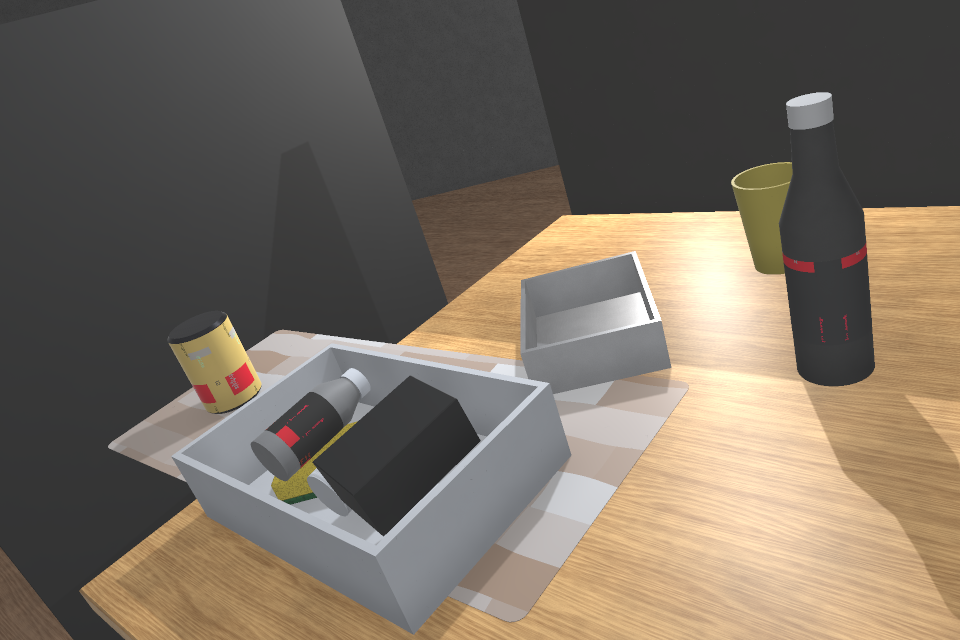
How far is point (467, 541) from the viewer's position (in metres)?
0.527

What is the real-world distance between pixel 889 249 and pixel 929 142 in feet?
0.528

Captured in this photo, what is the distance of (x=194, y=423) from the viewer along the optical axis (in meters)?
0.887

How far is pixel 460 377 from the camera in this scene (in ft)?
2.127

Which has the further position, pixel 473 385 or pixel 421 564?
pixel 473 385

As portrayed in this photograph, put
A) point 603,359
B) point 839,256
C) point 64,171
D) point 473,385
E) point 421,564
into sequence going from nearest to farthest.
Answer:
1. point 421,564
2. point 839,256
3. point 473,385
4. point 603,359
5. point 64,171

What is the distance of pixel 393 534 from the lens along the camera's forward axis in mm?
476

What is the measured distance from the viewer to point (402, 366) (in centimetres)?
70.3

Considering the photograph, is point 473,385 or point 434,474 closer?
point 434,474

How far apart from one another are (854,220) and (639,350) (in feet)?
0.719

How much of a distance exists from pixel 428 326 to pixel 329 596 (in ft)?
1.431

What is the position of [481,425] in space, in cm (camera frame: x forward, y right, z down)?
(66.7, 0.1, 9.8)

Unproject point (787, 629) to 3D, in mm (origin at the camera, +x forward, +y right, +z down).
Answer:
(417, 178, 179)

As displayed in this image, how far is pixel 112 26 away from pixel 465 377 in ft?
2.407

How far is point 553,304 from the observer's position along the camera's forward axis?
2.784ft

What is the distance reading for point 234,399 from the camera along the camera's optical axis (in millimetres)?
878

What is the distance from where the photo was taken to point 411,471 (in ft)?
1.743

